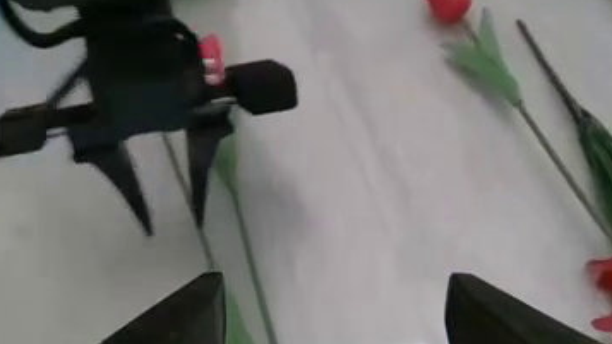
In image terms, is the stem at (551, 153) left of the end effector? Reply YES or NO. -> NO
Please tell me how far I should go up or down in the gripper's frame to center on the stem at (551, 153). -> down 5.2 cm
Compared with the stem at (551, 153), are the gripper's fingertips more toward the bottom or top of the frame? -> bottom
